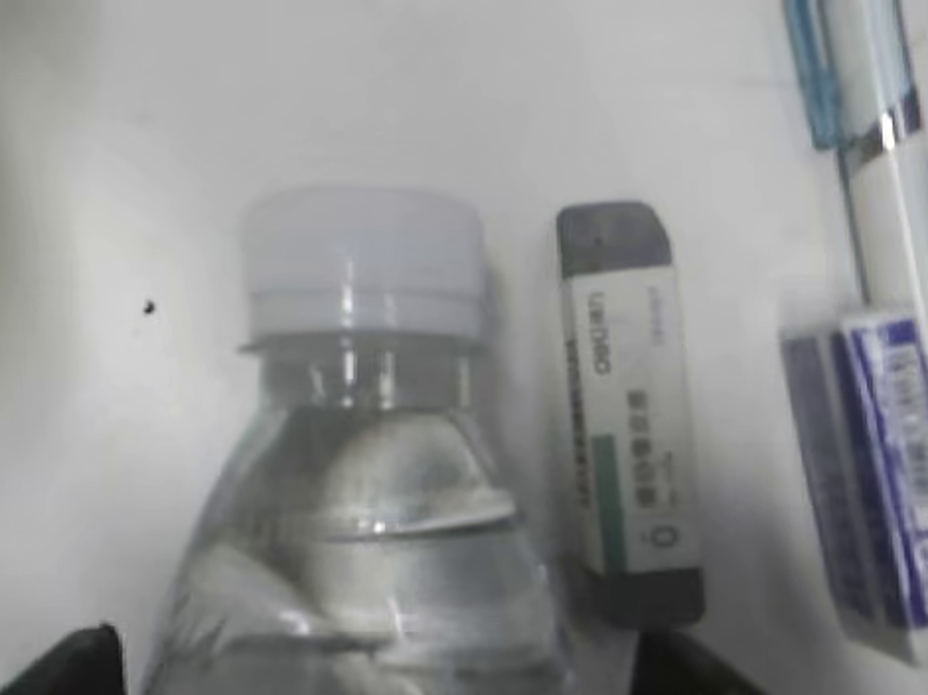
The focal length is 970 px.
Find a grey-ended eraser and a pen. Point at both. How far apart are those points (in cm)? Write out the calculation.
Grey-ended eraser: at (628, 443), depth ≈ 14.8 cm
Pen: at (879, 117), depth ≈ 15.3 cm
Gap in the image plane ≈ 6.5 cm
Depth gap = 15.3 - 14.8 = 0.5 cm
Straight-line distance = √(gap in the image plane² + depth gap²) = √(6.5² + 0.5²) = 6.5 cm
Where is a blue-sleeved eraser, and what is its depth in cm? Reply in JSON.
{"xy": [887, 484], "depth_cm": 14.1}
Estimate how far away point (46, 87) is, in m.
0.16
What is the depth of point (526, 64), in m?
0.16
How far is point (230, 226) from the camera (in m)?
0.16
